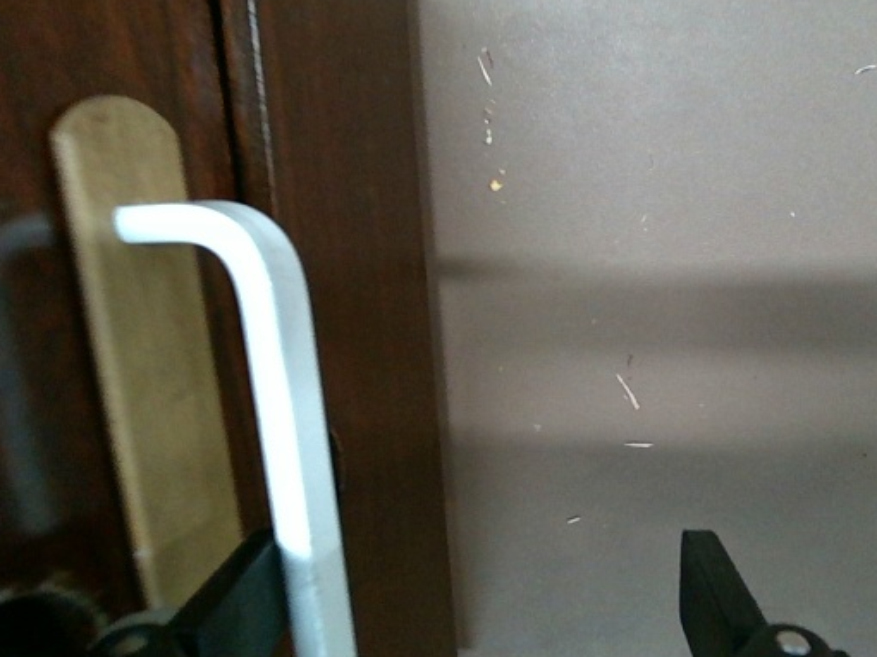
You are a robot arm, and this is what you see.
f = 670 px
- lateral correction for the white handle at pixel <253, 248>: Left: 4 centimetres.
